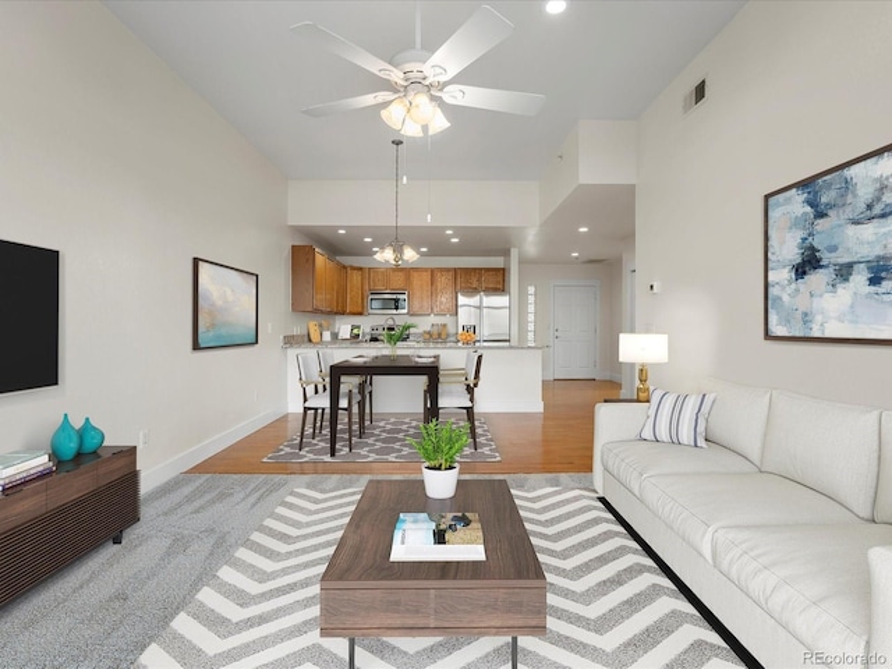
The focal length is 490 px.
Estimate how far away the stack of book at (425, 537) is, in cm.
170.6
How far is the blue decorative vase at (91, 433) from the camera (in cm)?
251.5
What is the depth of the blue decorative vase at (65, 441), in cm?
237.7
